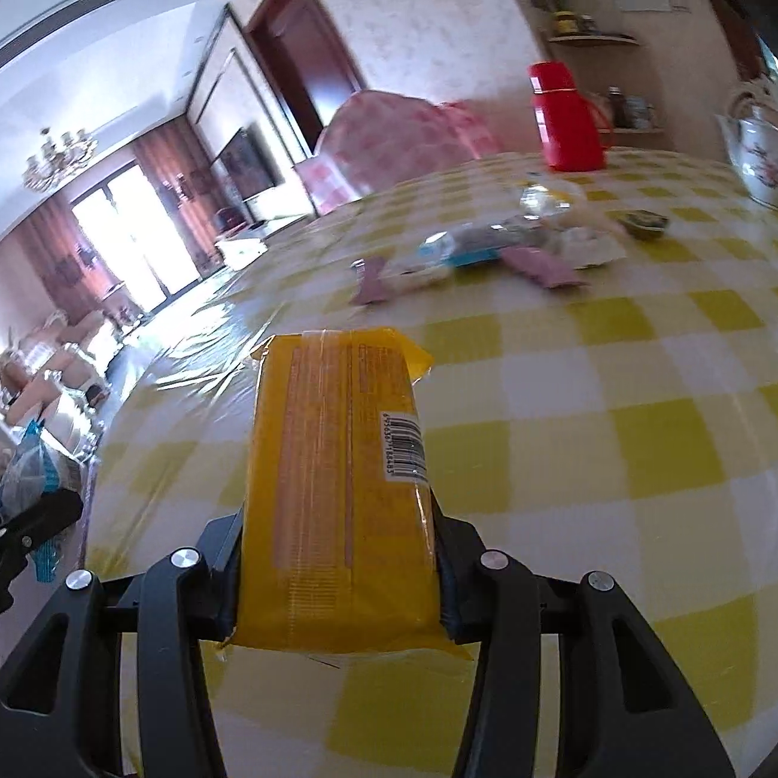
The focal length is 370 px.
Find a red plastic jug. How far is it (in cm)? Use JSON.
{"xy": [573, 147], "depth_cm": 47.1}
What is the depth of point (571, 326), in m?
0.21
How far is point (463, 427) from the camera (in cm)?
18.6
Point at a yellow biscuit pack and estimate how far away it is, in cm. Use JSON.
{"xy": [340, 574], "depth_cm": 7.5}
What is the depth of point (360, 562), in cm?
7.7
